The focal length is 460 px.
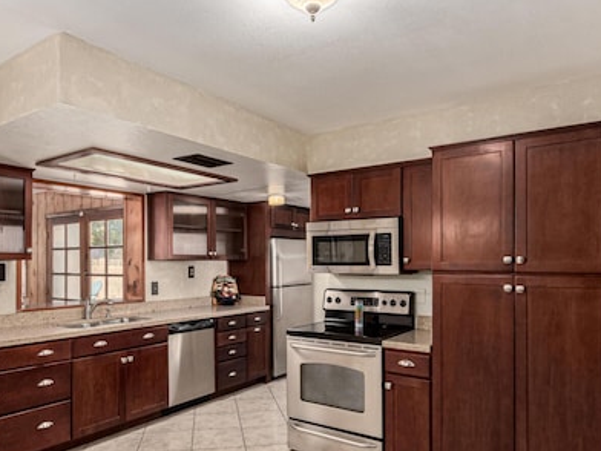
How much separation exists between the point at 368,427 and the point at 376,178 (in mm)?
1719

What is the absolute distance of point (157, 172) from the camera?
3621 millimetres

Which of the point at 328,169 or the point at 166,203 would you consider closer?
the point at 328,169

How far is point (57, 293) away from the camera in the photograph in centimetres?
495

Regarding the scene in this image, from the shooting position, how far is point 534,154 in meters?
2.57

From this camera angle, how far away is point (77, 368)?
3272mm

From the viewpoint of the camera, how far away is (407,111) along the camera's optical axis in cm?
332

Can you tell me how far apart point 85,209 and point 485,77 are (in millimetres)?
4052

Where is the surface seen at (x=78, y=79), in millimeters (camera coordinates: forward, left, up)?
(2167, 1046, 684)

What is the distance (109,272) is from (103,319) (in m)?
0.72

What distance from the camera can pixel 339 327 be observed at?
3.50m

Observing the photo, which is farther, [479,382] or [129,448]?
[129,448]

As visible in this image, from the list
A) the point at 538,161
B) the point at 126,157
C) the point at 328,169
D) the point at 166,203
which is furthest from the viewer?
the point at 166,203

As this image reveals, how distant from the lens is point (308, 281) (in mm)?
5750

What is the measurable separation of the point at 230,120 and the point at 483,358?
2.13 m

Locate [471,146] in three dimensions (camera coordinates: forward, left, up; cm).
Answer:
(277, -98, 45)

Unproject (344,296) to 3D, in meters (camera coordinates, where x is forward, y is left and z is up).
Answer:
(3.73, -0.34, -0.58)

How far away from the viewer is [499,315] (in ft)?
8.61

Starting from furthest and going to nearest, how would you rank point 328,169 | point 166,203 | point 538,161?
point 166,203
point 328,169
point 538,161

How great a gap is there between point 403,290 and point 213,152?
5.68ft

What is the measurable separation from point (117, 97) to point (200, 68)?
469mm

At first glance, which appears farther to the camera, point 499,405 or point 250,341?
point 250,341

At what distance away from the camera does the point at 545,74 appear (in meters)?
2.68
